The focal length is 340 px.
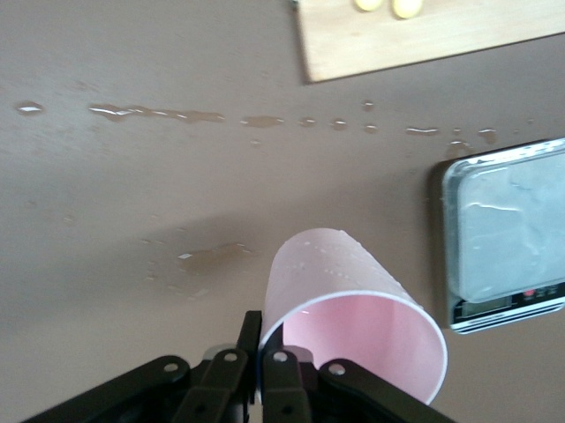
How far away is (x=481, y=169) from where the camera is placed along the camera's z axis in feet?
1.03

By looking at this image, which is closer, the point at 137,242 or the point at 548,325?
the point at 137,242

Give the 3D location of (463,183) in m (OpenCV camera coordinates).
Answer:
(0.166, -0.029, 0.315)

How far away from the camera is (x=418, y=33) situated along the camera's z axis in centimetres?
28.8

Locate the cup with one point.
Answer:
[353,300]

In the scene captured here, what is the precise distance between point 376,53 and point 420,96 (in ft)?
0.21

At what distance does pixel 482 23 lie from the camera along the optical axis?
29.2cm

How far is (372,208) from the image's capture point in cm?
35.1

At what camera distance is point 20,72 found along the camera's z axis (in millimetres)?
276

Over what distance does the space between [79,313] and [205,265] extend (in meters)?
0.14

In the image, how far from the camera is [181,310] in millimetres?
361

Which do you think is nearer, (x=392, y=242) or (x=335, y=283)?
(x=335, y=283)

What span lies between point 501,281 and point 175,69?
1.236 ft

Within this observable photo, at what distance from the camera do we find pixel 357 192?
0.34m

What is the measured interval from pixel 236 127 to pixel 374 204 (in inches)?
6.20

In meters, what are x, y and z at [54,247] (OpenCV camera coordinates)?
(-0.221, 0.031, 0.324)

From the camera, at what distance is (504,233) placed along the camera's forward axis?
33.2 cm

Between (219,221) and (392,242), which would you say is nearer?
(219,221)
